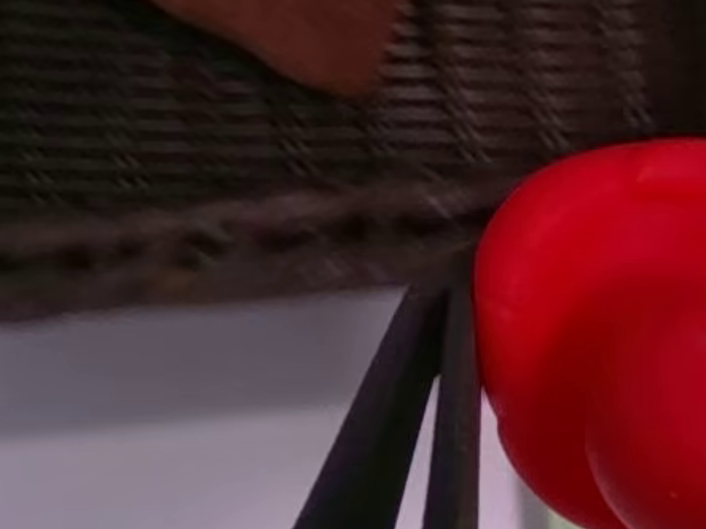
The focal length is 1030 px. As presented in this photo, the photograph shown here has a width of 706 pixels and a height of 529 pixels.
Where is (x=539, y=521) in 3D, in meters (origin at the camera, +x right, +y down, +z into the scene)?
(0.047, 0.065, 0.252)

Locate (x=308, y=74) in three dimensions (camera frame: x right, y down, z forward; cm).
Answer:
(-0.9, -4.7, 26.5)

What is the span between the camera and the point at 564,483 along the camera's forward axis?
4.58 inches

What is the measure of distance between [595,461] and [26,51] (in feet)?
0.741

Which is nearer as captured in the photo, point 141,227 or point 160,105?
point 141,227

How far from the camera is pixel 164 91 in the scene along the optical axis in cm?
28.3

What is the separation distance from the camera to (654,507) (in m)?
0.099

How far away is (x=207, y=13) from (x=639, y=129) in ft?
0.353

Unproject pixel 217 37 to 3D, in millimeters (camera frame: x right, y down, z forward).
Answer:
(-33, -59, 283)

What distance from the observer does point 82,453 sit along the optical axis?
0.276m

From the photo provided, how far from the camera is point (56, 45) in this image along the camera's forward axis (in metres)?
0.290

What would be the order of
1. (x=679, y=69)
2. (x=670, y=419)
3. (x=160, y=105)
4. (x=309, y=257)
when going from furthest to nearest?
(x=160, y=105)
(x=679, y=69)
(x=309, y=257)
(x=670, y=419)

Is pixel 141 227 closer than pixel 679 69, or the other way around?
pixel 141 227

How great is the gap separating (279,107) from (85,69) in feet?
0.169

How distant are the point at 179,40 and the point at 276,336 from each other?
8.1 centimetres

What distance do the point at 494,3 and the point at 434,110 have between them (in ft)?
0.108

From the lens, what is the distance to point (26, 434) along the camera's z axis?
279 mm

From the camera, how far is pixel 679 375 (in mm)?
98

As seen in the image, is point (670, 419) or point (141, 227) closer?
point (670, 419)

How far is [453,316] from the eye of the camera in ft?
0.402

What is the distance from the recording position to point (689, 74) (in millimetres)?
257

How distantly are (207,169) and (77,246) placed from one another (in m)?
0.105

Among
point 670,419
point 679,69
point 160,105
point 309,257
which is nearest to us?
point 670,419
